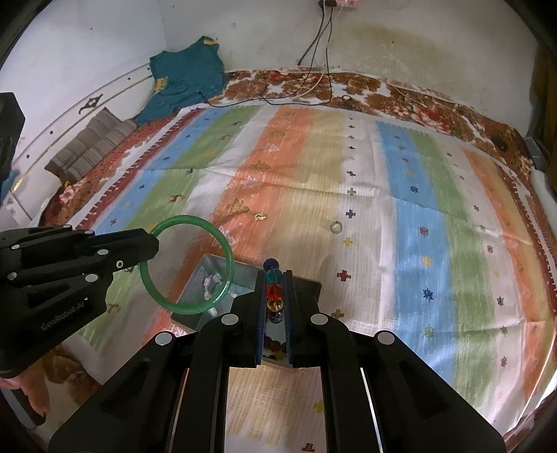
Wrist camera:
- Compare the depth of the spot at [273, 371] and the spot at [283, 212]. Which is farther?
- the spot at [283, 212]
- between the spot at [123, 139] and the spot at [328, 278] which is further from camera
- the spot at [123, 139]
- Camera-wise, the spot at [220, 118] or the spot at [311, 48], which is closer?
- the spot at [220, 118]
